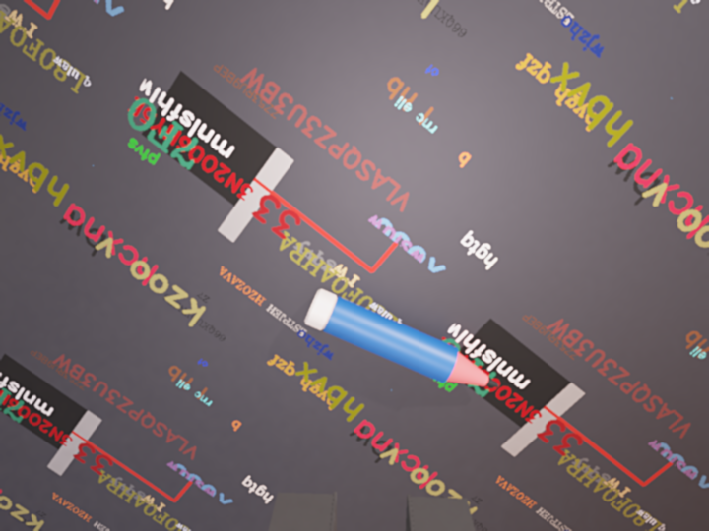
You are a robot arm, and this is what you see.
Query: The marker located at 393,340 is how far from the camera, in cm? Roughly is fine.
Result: ~21 cm.
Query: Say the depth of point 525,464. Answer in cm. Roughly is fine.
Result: ~24 cm.
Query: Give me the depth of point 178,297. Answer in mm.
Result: ~228 mm.
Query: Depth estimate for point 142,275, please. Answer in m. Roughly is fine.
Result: ~0.23 m.
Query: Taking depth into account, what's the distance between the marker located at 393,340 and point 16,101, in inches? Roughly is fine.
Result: ~7 in.
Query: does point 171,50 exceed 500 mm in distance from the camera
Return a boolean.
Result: False
